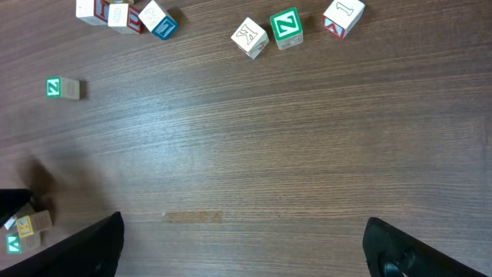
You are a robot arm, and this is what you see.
(1) how far is the square yellow-faced cube at pixel <24, 227> in front of gripper along the direction its pointing
[centimetres]
Solution: 20.7 cm
(2) Can you confirm the square yellow-faced cube at pixel <24, 227> lies to the right of the end effector? Yes or no?
Solution: no
(3) how far forward along the gripper's pointing direction is the green cube at pixel <286, 20> relative to the finger tips
[centimetres]
Solution: 22.7 cm
(4) What lateral correction lines the TCP up with the cream cube at pixel <250, 37>, in centimetres?
Solution: 0.6 cm right
(5) Which direction and how far sideways to align the fingertips with the green cube at pixel <286, 20>, in centimetres?
Solution: 4.5 cm right
